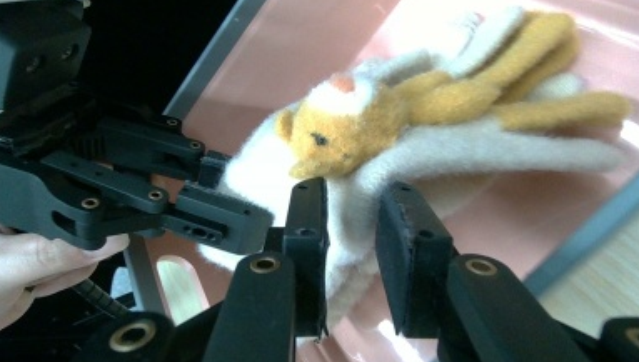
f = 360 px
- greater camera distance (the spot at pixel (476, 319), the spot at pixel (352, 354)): The spot at pixel (352, 354).
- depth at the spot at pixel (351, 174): 12 cm.
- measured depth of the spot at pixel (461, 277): 6 cm.
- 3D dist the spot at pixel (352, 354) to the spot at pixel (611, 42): 19 cm.
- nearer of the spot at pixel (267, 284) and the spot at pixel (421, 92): The spot at pixel (267, 284).
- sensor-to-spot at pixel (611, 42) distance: 16 cm.
